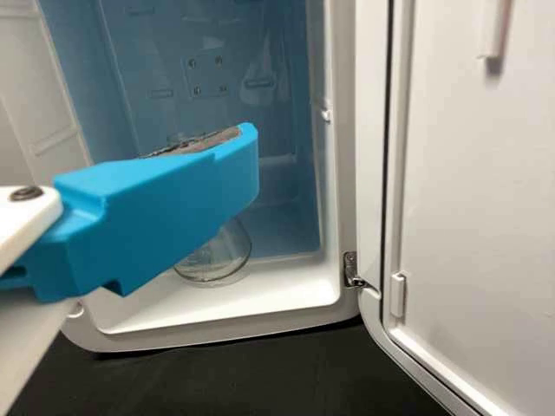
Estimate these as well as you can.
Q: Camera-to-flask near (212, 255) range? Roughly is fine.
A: 412mm.
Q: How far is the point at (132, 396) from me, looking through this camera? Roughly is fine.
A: 301mm.
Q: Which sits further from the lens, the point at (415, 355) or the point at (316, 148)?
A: The point at (316, 148).
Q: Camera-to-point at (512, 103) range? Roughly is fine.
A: 165mm.
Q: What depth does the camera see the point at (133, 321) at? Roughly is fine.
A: 335mm.
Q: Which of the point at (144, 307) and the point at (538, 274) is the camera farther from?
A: The point at (144, 307).
